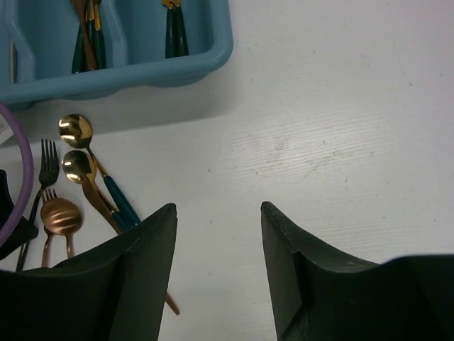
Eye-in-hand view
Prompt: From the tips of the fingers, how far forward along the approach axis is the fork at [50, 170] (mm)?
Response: Around 162 millimeters to go.

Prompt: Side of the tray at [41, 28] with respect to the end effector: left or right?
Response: From what I can see, left.

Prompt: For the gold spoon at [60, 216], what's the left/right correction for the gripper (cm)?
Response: Roughly 20.3 centimeters to the left for the gold spoon at [60, 216].

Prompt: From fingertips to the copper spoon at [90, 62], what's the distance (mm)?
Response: The gap is 324 millimeters.

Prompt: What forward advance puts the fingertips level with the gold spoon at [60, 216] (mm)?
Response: Around 100 millimeters forward.

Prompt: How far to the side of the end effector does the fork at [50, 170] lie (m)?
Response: For the fork at [50, 170]: 0.234 meters to the left.

